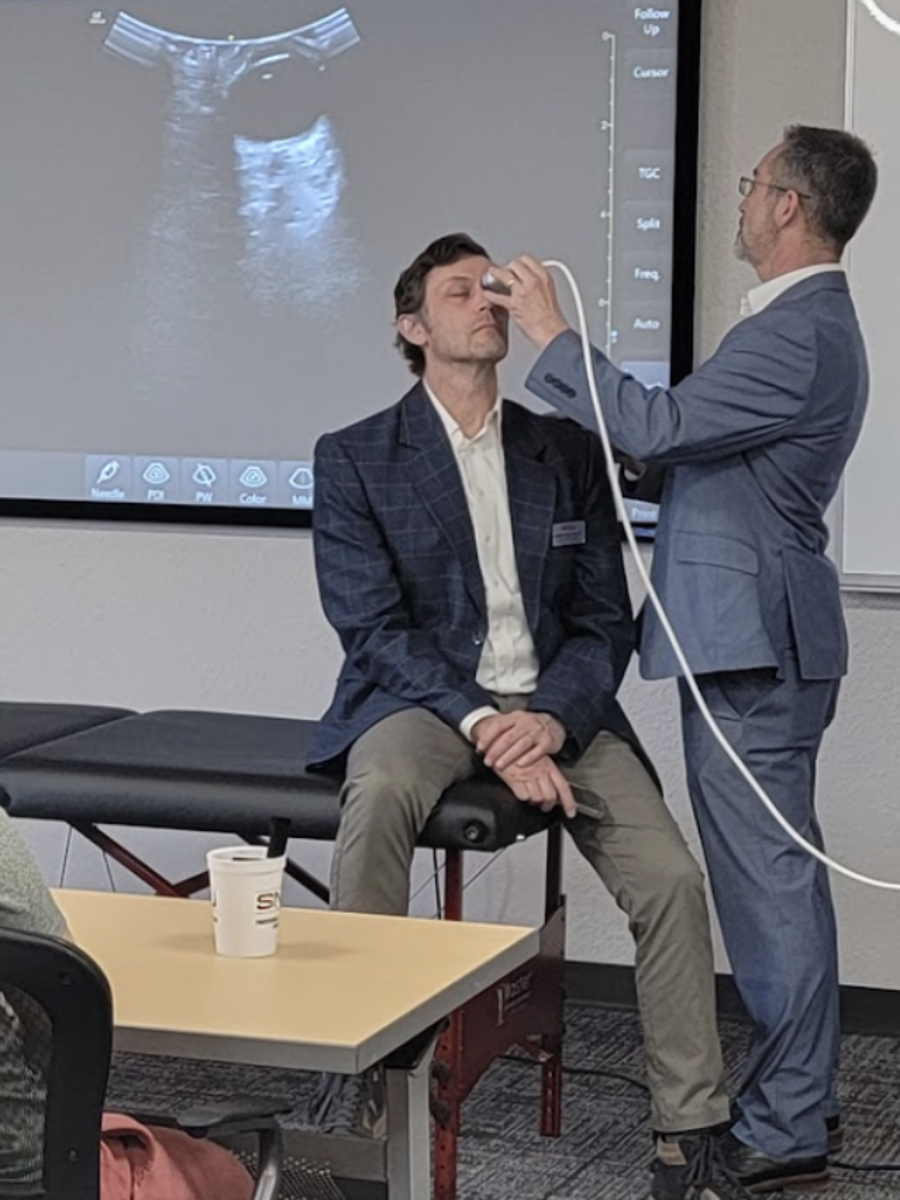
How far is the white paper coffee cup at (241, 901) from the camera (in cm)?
278.9
